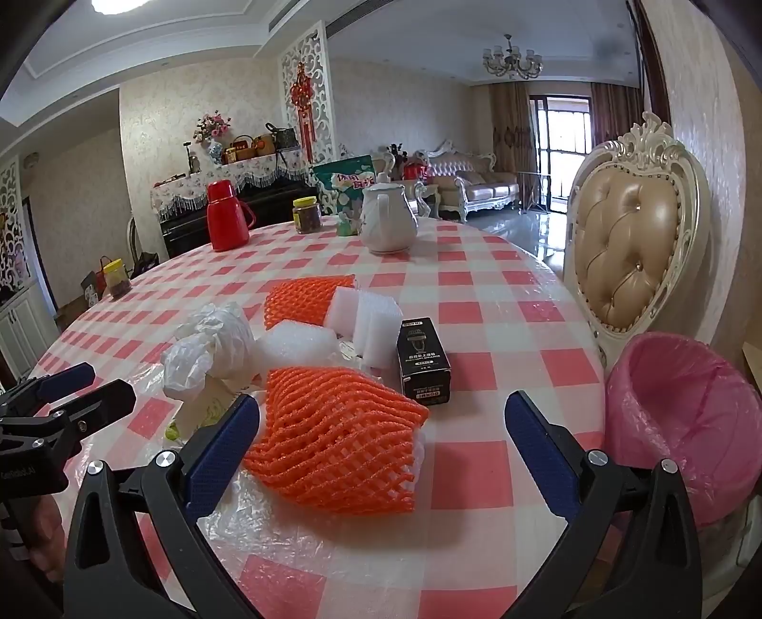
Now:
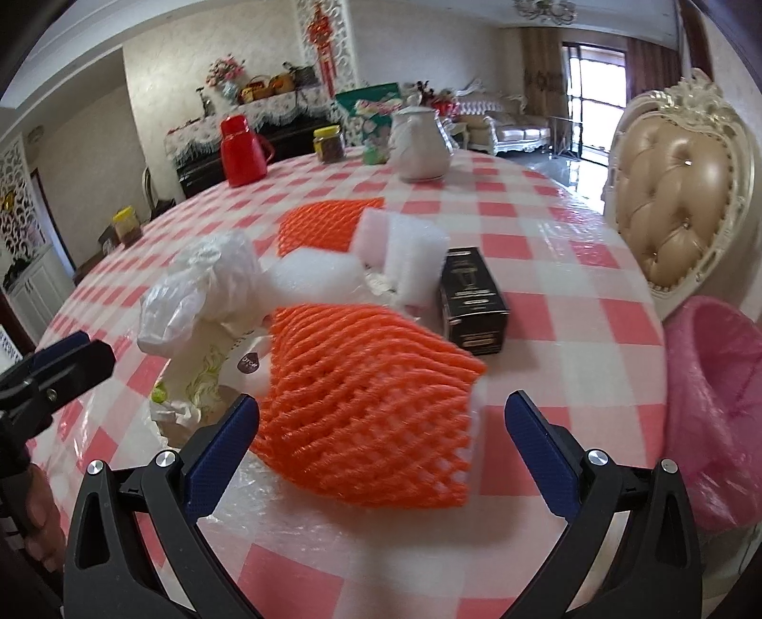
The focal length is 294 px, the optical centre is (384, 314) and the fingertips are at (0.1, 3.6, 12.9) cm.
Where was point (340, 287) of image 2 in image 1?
[318, 354]
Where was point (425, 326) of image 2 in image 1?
[382, 382]
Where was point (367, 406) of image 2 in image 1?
[339, 436]
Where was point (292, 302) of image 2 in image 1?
[280, 365]
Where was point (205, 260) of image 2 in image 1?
[211, 328]
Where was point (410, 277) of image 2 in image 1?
[372, 346]
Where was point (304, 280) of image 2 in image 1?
[290, 348]
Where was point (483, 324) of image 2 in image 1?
[430, 380]
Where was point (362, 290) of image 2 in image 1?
[335, 356]
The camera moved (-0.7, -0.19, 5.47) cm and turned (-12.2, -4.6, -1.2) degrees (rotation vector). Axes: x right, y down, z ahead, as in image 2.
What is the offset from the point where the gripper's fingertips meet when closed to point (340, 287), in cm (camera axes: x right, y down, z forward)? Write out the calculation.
Match in image 1: (318, 354)
Lens distortion: small
Corrected for the turn = (318, 354) rotated by (12.2, 4.6, 1.2) degrees = (343, 290)
Disparity in x = 343 - 340 = 3 px, too small to triangulate
Depth by eye ≈ 18.6 cm
Right of the camera = (x - centre x) × depth / focal length = (340 - 384) × 18.6 / 294 = -2.8 cm
Down from the camera = (y - centre y) × depth / focal length = (287 - 314) × 18.6 / 294 = -1.7 cm
From the fingertips = (right, down, depth) - fingertips = (-2.8, -1.7, 18.6) - (0.1, 3.6, 12.9) = (-2.9, -5.3, 5.7) cm
If I closed now, would that point be between the fingertips? no
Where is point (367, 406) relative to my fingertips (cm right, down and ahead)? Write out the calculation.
Match in image 1: (339, 436)
Lens distortion: too large to triangulate
Depth by eye ≈ 10.8 cm
Right of the camera = (x - centre x) × depth / focal length = (367 - 384) × 10.8 / 294 = -0.6 cm
Down from the camera = (y - centre y) × depth / focal length = (406 - 314) × 10.8 / 294 = 3.4 cm
From the fingertips = (right, down, depth) - fingertips = (-0.6, 3.4, 10.8) - (0.1, 3.6, 12.9) = (-0.7, -0.2, -2.1) cm
If I closed now, would that point be between the fingertips? yes
